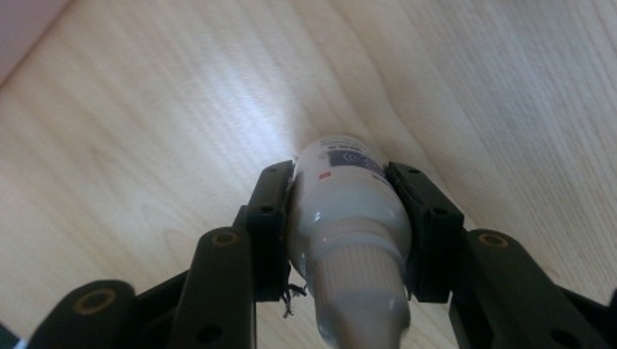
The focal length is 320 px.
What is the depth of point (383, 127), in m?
0.118
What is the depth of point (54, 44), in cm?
11.9
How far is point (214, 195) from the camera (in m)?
0.135
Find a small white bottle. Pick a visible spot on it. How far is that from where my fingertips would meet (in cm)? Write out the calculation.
Where the fingertips would meet: at (333, 192), depth: about 11.2 cm
Small white bottle: at (348, 229), depth: about 6.9 cm
Forward = object depth - fingertip depth = 6.9 - 11.2 = -4.3 cm
Right of the fingertips: about 0.0 cm
Down from the fingertips: about 0.5 cm
Total distance = sqrt(forward^2 + right^2 + down^2) = sqrt((-4.3)^2 + 0.0^2 + 0.5^2) = 4.3 cm
